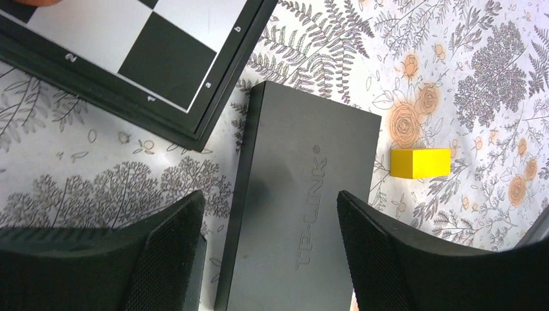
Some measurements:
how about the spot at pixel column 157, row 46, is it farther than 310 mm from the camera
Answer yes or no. No
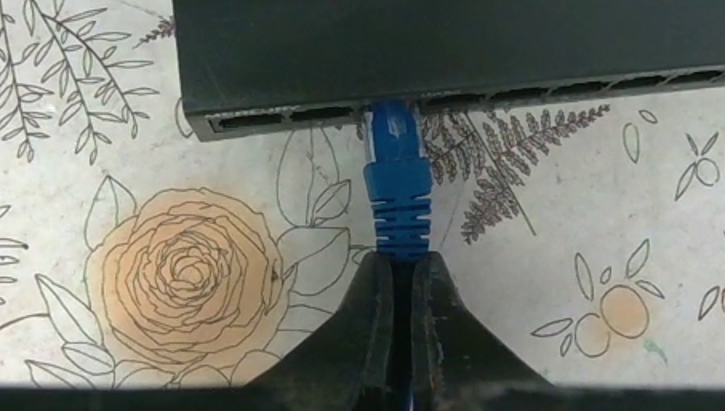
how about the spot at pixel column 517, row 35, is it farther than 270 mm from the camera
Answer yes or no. No
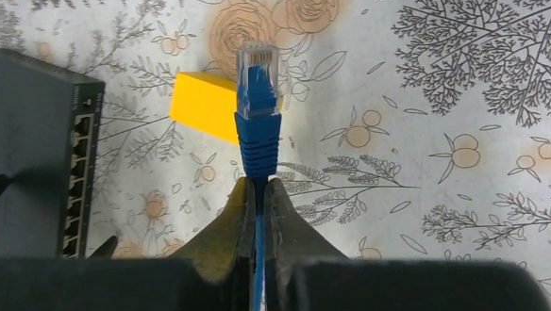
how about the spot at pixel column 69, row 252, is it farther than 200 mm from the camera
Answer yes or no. Yes
